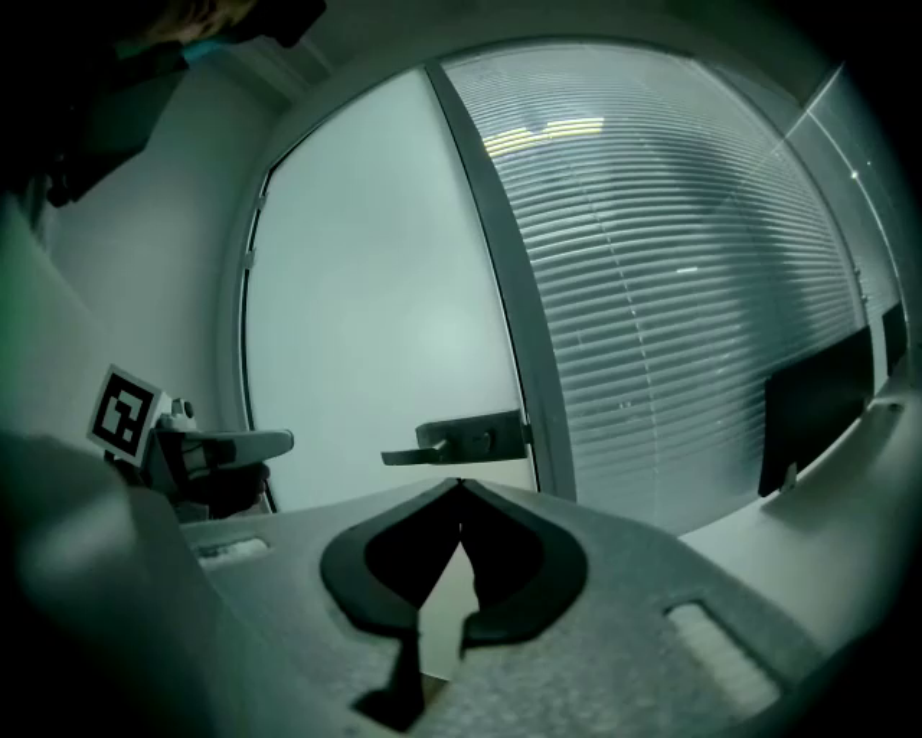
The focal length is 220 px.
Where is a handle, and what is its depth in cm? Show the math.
Pixel: (460, 437)
Opposite edges: (453, 420), (458, 463)
Size in the image = √((458 − 453)² + (463 − 420)²) = 43 px
Physical size ≈ 7.2 cm
Depth = focal length × physical size / size in the image = 220 × 7.2 / 43 = 36.8 cm
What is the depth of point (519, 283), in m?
0.318
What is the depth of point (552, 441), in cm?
30.5
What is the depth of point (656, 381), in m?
0.280
